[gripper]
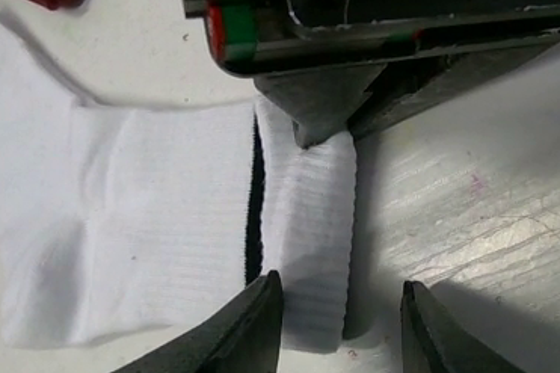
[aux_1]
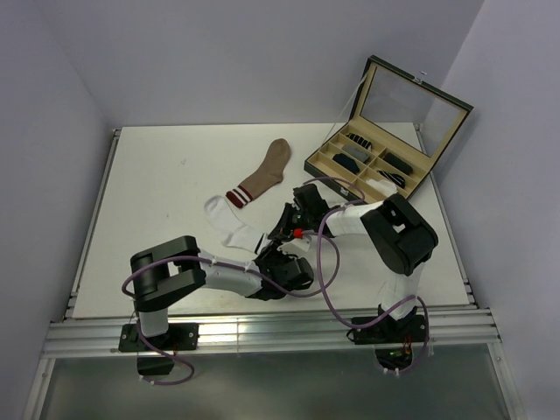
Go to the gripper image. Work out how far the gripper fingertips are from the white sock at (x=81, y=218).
about 134 mm

